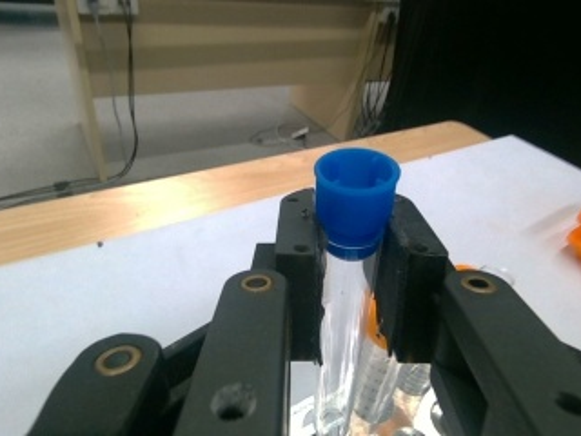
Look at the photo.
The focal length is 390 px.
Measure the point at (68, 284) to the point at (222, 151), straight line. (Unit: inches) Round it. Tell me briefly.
Roughly 60 inches in a straight line.

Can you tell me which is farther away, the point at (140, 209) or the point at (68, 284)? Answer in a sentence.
The point at (140, 209) sits farther back.

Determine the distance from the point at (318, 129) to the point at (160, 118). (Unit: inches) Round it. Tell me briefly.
Best guess: 31 inches.

